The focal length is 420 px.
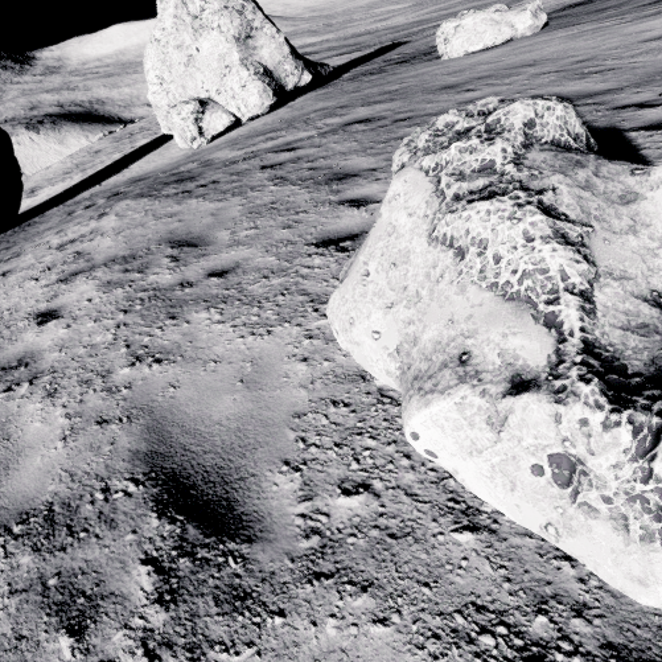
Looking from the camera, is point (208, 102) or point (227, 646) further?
point (208, 102)

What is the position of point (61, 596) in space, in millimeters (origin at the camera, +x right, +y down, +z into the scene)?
(-1405, 1379, 2141)

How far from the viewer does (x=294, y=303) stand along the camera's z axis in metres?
3.84

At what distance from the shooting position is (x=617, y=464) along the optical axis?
1510 millimetres

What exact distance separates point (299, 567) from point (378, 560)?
380 millimetres

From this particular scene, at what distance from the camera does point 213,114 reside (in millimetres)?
16163

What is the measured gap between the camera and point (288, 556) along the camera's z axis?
209 cm

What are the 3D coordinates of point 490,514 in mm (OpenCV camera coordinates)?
(749, 867, 2065)

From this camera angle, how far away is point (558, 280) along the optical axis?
1984 mm

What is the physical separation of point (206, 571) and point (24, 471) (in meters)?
1.76

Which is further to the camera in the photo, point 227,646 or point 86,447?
point 86,447

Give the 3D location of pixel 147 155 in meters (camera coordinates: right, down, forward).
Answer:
(-9.09, -8.67, 20.18)

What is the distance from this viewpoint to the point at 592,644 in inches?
64.4

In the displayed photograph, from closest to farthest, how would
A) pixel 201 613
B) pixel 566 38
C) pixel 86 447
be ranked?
1. pixel 201 613
2. pixel 86 447
3. pixel 566 38

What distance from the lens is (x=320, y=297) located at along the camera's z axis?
12.5ft

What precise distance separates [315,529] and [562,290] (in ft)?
5.41

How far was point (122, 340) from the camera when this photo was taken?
157 inches

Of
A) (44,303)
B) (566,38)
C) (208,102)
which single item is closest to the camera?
(44,303)

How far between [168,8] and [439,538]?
2009 cm

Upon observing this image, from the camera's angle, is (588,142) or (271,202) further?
(271,202)

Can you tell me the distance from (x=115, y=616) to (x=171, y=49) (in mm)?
18801

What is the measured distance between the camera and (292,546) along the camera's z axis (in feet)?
6.96

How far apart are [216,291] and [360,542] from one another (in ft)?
9.93
